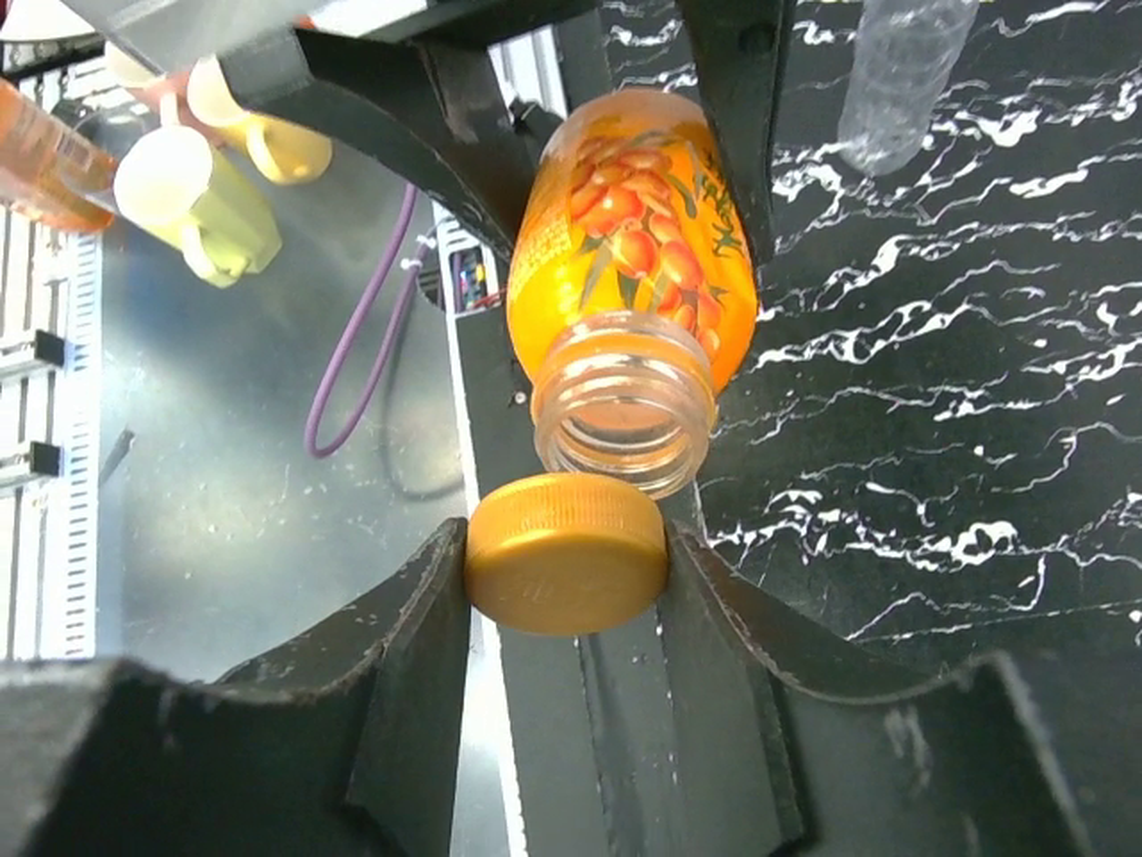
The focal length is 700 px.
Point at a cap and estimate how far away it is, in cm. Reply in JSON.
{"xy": [564, 545], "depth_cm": 11.9}
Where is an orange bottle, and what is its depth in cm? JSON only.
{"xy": [45, 159], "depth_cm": 59.4}
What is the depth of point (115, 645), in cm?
57.3
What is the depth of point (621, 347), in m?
0.145
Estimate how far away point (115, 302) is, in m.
0.655
